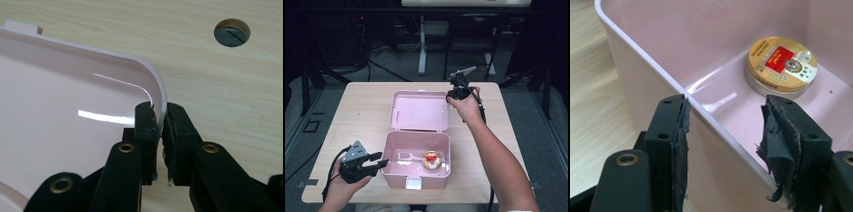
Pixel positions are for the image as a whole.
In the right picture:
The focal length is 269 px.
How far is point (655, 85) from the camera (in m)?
0.130
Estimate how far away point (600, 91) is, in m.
0.261
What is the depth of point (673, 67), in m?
0.237
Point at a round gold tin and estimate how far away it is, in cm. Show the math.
Location: (780, 64)
Opposite edges: (747, 65), (816, 68)
Apparent size = sqrt((816 - 747)^2 + (68 - 65)^2) = 69 px
Real size ≈ 6.9 cm
Distance = focal length * real size / apparent size = 269 * 6.9 / 69 = 26.9 cm
